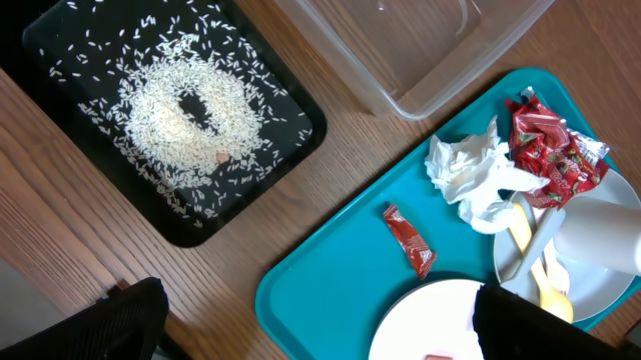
Determine the left-right offset of the black tray seen at (x=289, y=126) from the fingertips.
=> left: 32 mm
What's the remaining forward stroke to the black tray seen at (x=289, y=126)?
=> 254 mm
